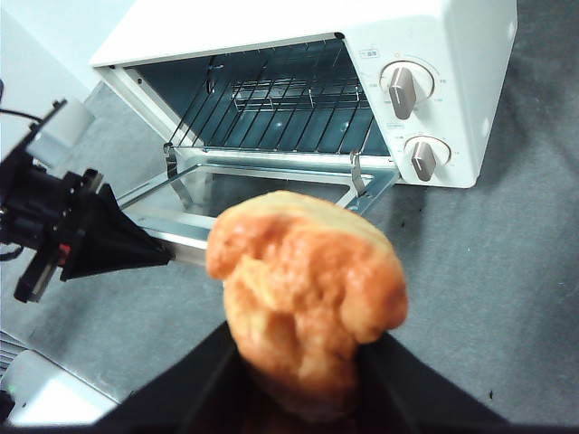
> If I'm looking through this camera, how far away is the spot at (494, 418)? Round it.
7 cm
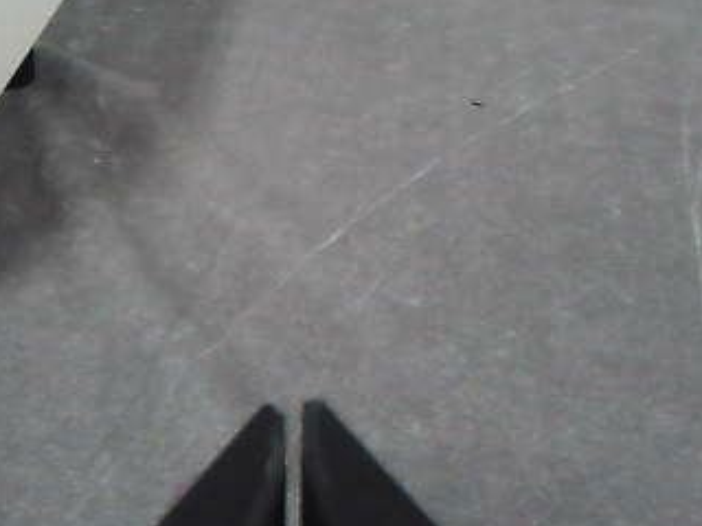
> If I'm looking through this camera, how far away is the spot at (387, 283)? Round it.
34 cm
